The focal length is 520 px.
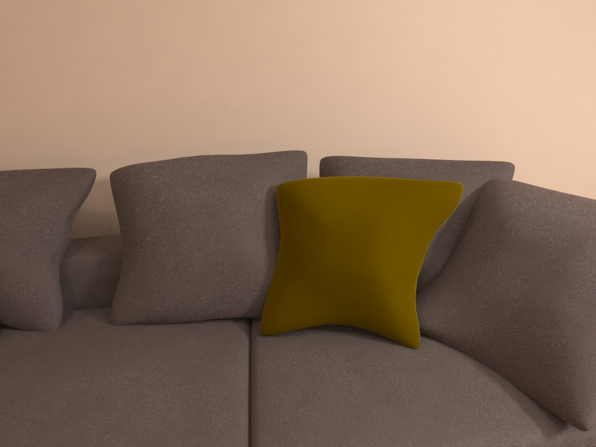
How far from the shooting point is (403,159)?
202 centimetres

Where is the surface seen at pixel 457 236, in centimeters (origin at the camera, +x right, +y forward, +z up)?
(56, 182, -5)

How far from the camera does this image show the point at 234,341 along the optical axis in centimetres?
176

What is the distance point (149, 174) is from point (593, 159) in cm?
215

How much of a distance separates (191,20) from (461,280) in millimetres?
1566

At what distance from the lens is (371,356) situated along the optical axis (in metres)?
1.58

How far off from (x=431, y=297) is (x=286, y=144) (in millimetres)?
1098

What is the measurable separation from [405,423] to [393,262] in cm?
48

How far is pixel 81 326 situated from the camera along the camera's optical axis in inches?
75.6

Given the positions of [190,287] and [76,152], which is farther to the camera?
[76,152]

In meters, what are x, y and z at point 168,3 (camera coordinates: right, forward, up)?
(-0.55, 2.21, 0.94)

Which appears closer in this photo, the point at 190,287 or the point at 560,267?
the point at 560,267

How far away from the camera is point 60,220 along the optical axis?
6.56 ft

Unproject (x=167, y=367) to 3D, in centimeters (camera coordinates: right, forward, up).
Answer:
(-40, 160, -45)

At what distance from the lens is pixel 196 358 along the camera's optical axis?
1651 millimetres

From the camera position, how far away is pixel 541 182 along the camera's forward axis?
2.61 metres

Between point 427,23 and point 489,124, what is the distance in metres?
0.57

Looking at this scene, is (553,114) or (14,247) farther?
(553,114)

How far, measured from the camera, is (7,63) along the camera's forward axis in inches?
87.7

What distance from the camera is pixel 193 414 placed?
140 centimetres

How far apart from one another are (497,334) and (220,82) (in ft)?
5.18

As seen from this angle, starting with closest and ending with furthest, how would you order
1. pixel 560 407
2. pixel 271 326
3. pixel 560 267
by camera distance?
1. pixel 560 407
2. pixel 560 267
3. pixel 271 326

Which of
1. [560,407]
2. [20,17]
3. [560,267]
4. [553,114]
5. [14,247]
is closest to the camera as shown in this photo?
[560,407]
